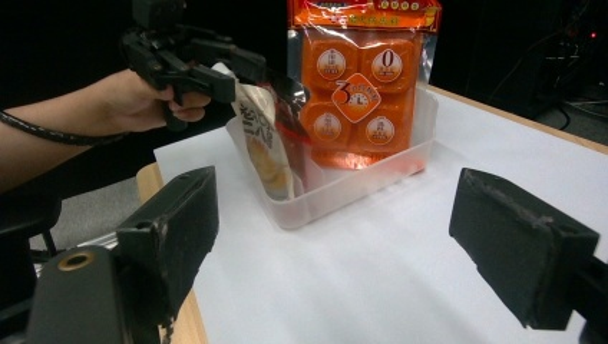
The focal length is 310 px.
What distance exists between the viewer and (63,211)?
4.900 ft

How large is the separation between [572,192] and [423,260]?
0.20m

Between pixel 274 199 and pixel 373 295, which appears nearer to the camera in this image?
pixel 373 295

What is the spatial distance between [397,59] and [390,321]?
0.28 m

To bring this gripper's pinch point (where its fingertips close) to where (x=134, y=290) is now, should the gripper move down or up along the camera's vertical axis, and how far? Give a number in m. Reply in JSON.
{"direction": "down", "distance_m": 0.018}

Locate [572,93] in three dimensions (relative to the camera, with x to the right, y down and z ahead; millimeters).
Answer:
(1426, -410, 1637)

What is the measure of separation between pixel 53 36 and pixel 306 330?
1.11 metres

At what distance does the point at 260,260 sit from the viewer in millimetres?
326

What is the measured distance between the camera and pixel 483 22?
1322mm

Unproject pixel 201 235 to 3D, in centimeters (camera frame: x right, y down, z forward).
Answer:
(-2.7, 1.7, 8.2)

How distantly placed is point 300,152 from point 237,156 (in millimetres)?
205

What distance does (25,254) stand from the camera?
41.0 centimetres

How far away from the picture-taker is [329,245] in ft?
1.08

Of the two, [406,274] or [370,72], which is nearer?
[406,274]

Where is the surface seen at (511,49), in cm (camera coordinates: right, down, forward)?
(88.6, -52.0, 131.7)

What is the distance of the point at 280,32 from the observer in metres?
1.10

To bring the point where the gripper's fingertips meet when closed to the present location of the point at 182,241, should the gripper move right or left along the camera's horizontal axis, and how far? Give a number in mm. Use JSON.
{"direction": "left", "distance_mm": 37}

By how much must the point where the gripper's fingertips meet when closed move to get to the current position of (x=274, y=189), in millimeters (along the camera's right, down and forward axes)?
(-40, 14, 226)

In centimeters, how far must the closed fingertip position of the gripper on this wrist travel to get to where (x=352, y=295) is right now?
20.1

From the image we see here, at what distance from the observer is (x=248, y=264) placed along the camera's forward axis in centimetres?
32.4

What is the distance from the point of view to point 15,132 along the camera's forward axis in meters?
0.35

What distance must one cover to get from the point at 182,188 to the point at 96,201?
1.76 metres

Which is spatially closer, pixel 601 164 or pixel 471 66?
pixel 601 164

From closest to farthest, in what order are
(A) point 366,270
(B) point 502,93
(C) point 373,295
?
1. (C) point 373,295
2. (A) point 366,270
3. (B) point 502,93

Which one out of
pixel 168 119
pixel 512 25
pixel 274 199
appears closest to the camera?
pixel 274 199

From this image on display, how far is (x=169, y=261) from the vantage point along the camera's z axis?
0.07 m

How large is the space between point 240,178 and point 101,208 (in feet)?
4.48
